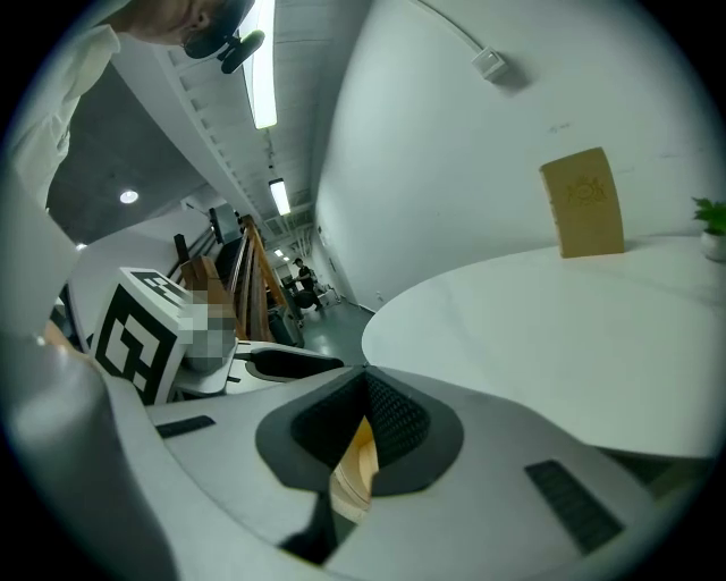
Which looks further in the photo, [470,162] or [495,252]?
[495,252]

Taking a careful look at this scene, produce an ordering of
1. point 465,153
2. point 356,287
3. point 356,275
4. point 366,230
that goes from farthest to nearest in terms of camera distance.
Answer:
1. point 356,287
2. point 356,275
3. point 366,230
4. point 465,153

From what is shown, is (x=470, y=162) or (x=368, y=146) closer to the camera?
(x=470, y=162)

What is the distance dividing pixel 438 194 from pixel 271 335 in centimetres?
229.6

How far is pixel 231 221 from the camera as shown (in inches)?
187.78

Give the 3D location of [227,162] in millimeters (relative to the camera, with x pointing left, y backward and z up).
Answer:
(1709, -1495, 1495)

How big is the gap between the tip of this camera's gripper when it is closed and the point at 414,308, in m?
0.369

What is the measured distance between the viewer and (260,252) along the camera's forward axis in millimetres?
2702

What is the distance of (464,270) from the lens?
569 millimetres

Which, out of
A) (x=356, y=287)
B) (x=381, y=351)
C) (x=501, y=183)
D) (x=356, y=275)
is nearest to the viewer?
(x=381, y=351)

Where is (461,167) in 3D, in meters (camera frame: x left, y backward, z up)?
(-0.376, -0.550, 0.462)

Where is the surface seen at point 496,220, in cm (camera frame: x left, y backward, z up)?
(-48.6, -53.0, 23.7)

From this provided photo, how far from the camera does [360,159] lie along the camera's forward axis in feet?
3.774

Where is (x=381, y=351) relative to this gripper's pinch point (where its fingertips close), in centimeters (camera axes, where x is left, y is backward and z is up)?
(-3.6, -20.0, -7.2)

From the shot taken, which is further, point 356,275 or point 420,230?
point 356,275

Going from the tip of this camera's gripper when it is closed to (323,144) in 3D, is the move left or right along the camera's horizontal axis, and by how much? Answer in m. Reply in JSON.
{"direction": "left", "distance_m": 0.476}

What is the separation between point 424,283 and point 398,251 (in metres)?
0.701

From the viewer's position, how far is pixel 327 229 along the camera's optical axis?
3168 millimetres

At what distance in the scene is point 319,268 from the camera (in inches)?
186.86

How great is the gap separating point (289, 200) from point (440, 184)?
11.488 feet

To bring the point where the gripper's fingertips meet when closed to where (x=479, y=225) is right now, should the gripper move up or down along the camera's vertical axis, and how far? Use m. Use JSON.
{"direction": "up", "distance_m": 0.293}

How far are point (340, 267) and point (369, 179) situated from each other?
7.741 feet

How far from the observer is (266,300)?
231.4 cm

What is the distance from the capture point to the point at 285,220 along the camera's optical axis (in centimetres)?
368.5

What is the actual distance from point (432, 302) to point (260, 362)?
40.1 centimetres

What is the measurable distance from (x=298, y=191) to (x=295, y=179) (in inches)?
18.93

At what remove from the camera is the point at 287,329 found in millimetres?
2249
